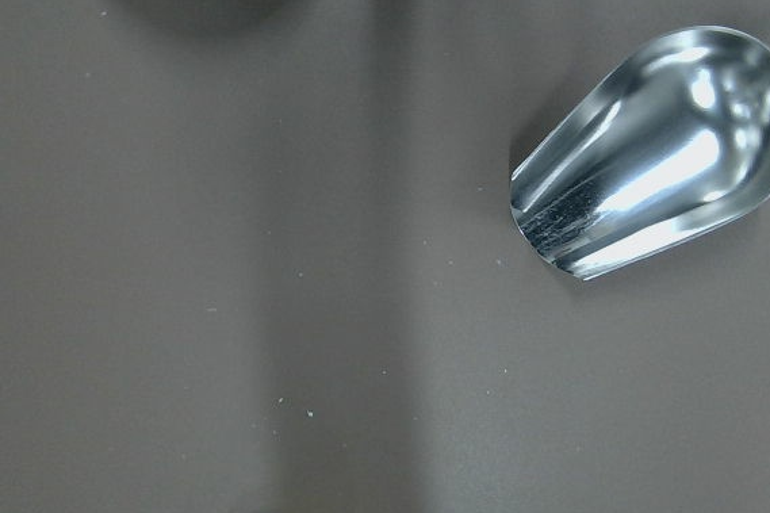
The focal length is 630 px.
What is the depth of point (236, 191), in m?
0.364
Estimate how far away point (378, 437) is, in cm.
37.0
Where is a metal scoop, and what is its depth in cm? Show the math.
Position in the image: (686, 137)
Edge pixels: (660, 38), (740, 217)
Span in pixels = sqrt((740 - 660)^2 + (217 - 38)^2) = 196 px
True span: about 9.8 cm
Depth = focal length * true span / span in pixels = 630 * 9.8 / 196 = 31.5 cm
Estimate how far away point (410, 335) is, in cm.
36.4
